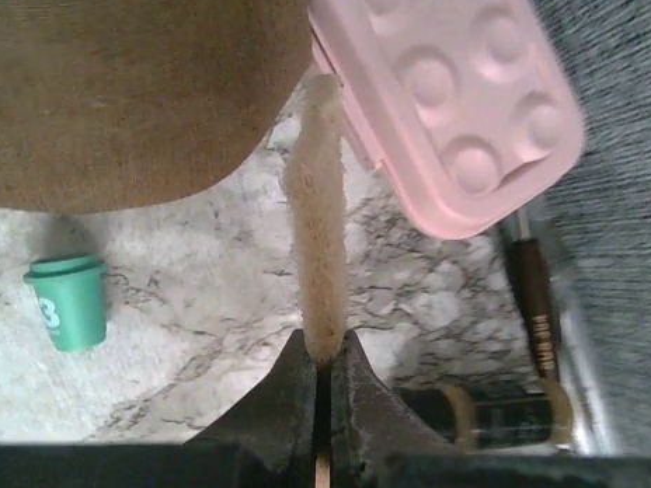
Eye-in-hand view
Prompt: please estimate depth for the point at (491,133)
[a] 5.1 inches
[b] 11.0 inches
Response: b

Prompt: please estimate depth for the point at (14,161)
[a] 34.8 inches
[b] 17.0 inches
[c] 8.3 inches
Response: c

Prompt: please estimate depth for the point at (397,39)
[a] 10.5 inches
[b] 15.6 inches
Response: a

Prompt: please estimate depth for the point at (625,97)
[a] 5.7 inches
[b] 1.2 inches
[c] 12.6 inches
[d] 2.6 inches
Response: c

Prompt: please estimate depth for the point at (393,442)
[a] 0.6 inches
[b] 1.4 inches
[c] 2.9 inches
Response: c

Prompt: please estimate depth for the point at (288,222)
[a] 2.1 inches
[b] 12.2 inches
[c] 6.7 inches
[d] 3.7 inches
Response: b

